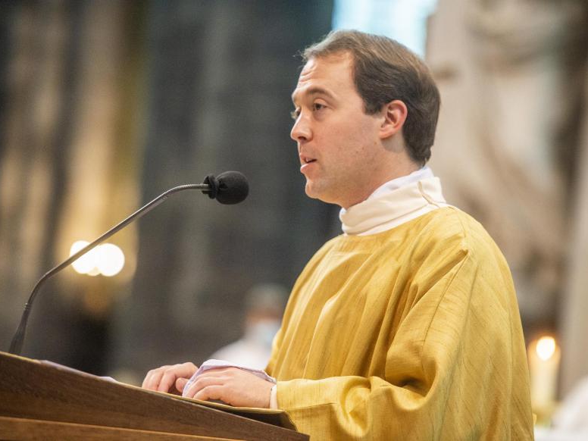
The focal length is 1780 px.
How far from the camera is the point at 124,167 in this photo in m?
24.9

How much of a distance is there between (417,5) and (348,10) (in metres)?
1.80

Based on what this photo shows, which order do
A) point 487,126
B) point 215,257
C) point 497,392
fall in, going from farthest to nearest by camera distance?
point 215,257 → point 487,126 → point 497,392

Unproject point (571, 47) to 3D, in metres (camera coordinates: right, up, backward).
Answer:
(2.21, 1.38, -14.15)

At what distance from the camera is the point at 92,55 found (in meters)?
25.5

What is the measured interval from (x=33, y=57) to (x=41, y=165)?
1.89m

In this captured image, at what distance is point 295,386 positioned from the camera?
4.33 m

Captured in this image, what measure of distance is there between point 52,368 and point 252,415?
2.52 ft

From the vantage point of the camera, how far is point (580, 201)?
13.3 metres

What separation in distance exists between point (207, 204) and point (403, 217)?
1772 cm

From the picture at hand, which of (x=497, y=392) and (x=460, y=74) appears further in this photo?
(x=460, y=74)

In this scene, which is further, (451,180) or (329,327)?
(451,180)

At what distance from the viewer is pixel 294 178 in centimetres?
2325

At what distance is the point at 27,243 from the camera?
995 inches

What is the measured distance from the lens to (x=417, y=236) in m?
4.91

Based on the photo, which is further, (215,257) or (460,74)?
(215,257)

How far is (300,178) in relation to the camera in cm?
2322

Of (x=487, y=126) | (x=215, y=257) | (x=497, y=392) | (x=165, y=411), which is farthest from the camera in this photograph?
(x=215, y=257)

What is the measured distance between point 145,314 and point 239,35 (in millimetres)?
3932

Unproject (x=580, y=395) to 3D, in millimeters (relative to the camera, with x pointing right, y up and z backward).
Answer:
(1999, -1223, -12371)

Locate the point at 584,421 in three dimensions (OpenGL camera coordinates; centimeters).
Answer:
(202, -140, -1235)

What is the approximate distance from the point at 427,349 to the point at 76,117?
830 inches

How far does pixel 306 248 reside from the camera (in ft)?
75.6
